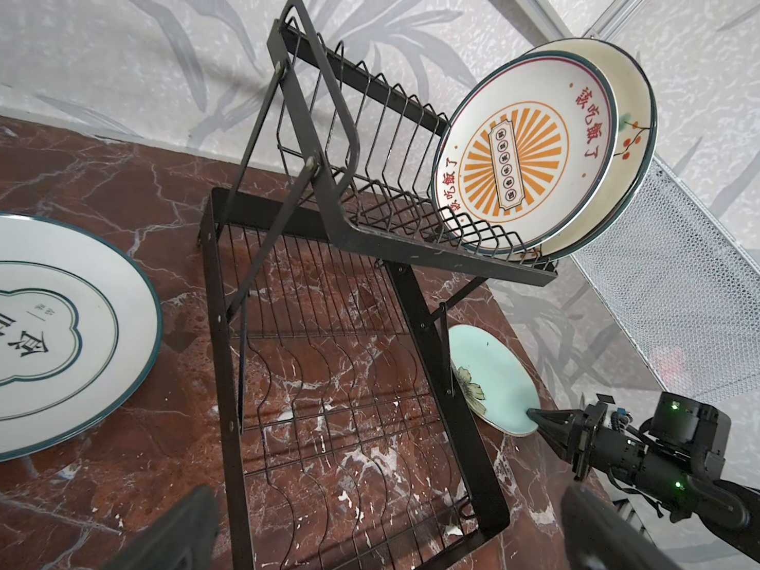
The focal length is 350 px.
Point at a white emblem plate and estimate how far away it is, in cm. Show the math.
Position in the image: (4, 337)
Endpoints: (29, 217), (29, 453)
Apparent size = 453 - 217 = 236 px
Physical size ~ 19.3 cm
Depth = focal length * physical size / apparent size = 350 * 19.3 / 236 = 28.6 cm
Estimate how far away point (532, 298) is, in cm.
80.2
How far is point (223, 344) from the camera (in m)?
0.31
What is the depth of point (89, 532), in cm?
24.7
